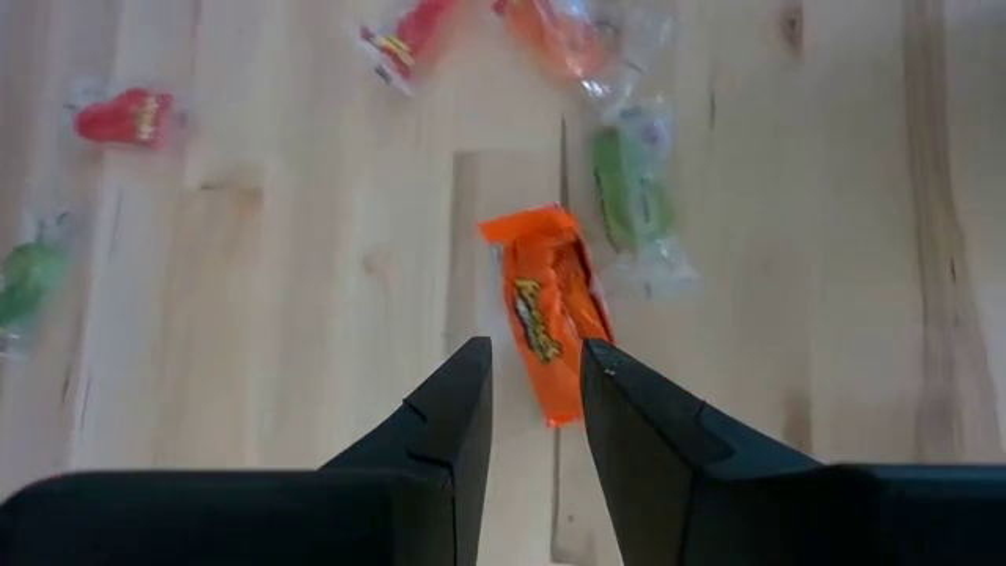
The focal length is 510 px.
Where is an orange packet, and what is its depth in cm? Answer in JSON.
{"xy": [557, 308], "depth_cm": 17.4}
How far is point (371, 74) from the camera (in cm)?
22.0
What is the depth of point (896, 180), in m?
0.17
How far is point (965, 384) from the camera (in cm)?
16.3
